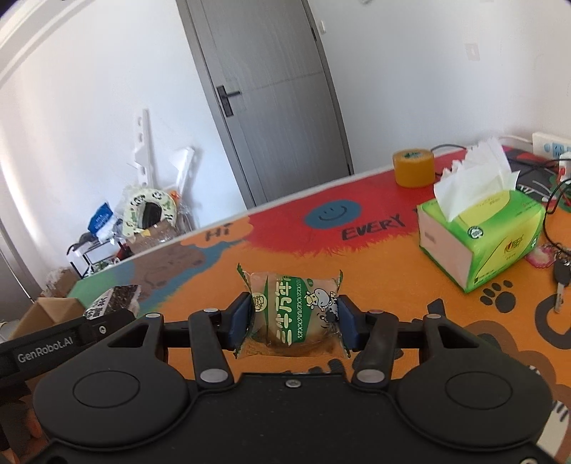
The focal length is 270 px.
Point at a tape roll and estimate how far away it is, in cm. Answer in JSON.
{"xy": [413, 165], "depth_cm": 41.1}
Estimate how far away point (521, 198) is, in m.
0.21
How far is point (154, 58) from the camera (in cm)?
134.0
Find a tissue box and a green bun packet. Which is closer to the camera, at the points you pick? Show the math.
Tissue box: at (498, 231), depth ≈ 18.9 cm
Green bun packet: at (296, 316), depth ≈ 12.0 cm
Comparison: 12.0 < 18.9
Closer to the camera: green bun packet
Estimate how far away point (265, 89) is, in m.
1.61
